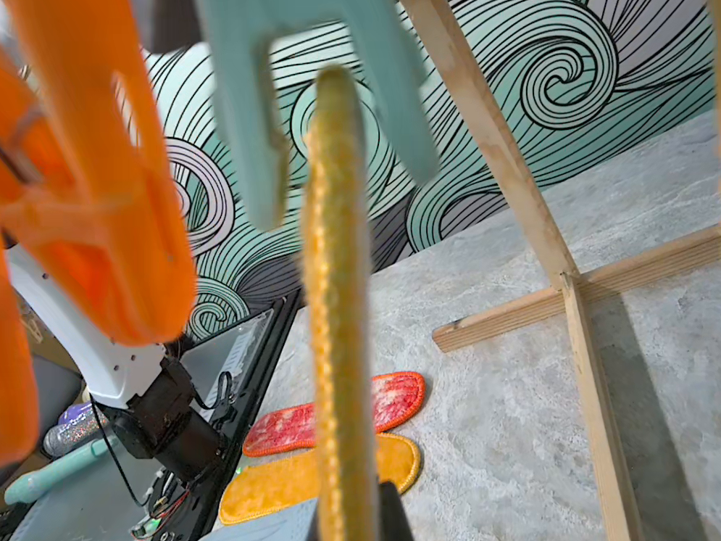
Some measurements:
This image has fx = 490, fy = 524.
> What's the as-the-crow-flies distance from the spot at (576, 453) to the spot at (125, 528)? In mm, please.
The distance is about 569 mm.
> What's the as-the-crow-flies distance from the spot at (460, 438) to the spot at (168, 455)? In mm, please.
The distance is about 359 mm.
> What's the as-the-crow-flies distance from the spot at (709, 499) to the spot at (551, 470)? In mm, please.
The distance is about 95 mm.
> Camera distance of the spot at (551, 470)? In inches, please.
It's roughly 13.8 in from the lens.
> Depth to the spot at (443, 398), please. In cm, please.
The depth is 47.2 cm.
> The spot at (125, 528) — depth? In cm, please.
It's 63.1 cm away.
